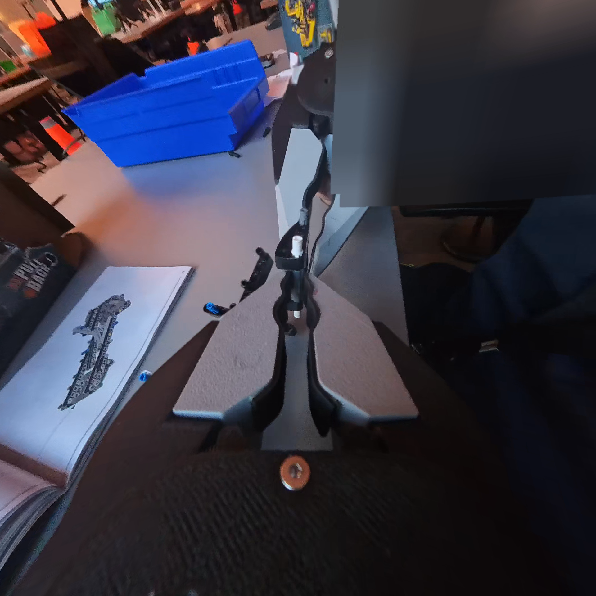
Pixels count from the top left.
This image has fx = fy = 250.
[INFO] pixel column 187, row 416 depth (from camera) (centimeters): 6.4
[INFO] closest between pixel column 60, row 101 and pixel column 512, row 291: pixel column 512, row 291
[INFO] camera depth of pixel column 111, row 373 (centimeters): 21.4
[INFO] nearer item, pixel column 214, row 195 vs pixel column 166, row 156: pixel column 214, row 195
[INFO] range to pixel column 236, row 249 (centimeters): 27.7
